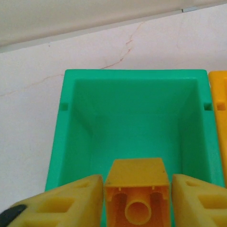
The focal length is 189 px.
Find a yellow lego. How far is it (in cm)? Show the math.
Pixel: (134, 205)
Edges: (106, 195), (169, 193)
Apparent span = √((169 - 106)² + (195 - 193)²) = 63 px
Real span ≈ 2.8 cm
Depth = focal length · real span / apparent span = 189 · 2.8 / 63 = 8.4 cm
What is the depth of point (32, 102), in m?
0.23
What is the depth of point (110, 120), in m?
0.22
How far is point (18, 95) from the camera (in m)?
0.24
